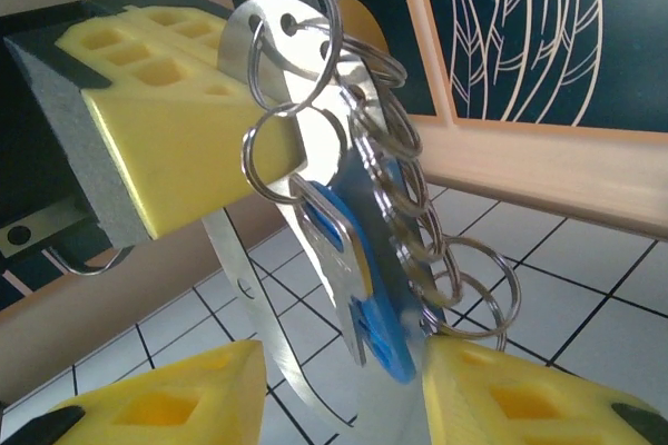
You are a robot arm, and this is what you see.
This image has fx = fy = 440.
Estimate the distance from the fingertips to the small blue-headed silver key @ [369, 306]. 1.5 cm.
